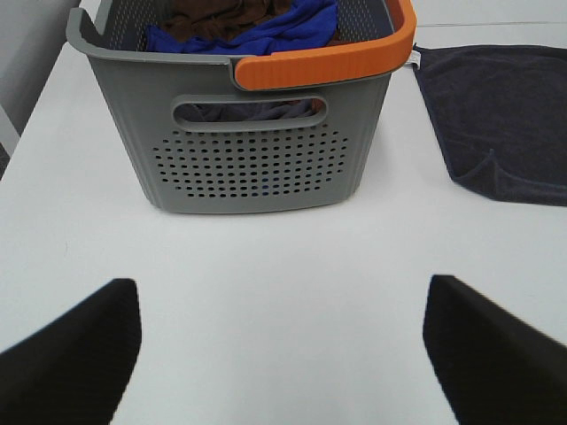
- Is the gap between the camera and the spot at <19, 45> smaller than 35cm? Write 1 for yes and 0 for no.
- 0
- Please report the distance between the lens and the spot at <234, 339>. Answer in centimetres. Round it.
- 37cm, roughly.
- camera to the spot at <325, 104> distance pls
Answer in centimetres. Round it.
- Maybe 34cm.
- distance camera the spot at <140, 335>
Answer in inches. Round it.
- Its depth is about 5in.
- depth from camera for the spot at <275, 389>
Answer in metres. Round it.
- Its depth is about 0.34m.
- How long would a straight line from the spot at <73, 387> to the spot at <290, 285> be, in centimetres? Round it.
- Approximately 32cm.
